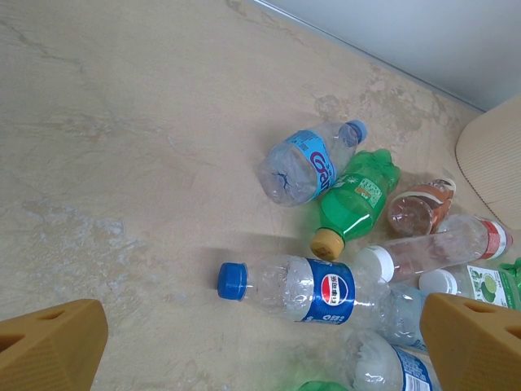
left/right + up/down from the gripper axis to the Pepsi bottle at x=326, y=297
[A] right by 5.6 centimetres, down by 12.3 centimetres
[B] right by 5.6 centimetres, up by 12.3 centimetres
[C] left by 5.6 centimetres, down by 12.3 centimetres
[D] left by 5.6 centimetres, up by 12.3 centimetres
A

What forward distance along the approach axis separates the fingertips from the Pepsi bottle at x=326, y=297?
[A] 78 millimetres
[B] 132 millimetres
B

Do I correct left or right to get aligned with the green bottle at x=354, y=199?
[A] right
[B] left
A

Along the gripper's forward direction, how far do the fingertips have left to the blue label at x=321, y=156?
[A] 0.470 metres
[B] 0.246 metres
B

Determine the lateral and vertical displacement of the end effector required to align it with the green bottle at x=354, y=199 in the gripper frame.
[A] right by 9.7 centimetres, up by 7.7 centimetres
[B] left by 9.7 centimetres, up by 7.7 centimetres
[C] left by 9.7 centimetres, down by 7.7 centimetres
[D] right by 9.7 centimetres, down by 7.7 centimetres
D

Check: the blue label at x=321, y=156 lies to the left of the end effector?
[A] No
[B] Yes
A

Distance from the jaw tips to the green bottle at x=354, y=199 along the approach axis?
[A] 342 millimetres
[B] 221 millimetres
B

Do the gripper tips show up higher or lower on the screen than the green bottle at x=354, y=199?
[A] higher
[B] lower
B

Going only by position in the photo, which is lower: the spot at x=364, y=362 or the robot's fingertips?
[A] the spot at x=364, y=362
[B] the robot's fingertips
A

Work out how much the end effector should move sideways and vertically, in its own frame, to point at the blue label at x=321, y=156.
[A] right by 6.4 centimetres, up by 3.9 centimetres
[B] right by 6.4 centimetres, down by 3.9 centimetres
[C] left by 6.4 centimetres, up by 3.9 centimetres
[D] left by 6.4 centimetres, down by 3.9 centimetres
B

